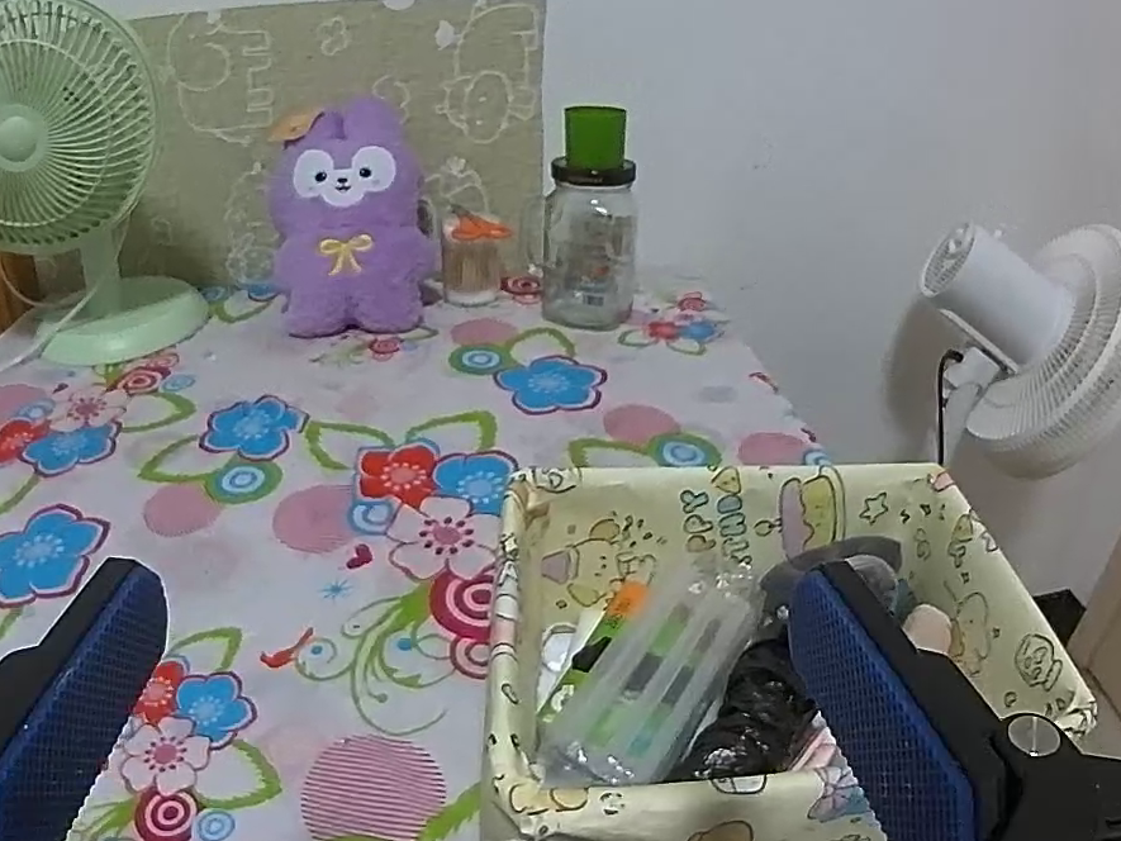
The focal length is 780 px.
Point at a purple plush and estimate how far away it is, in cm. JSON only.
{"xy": [357, 255], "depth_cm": 65.5}
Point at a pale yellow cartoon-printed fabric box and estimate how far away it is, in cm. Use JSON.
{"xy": [787, 839], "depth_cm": 17.4}
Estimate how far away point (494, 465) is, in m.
0.491
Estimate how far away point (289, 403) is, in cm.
56.7
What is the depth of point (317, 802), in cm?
27.1
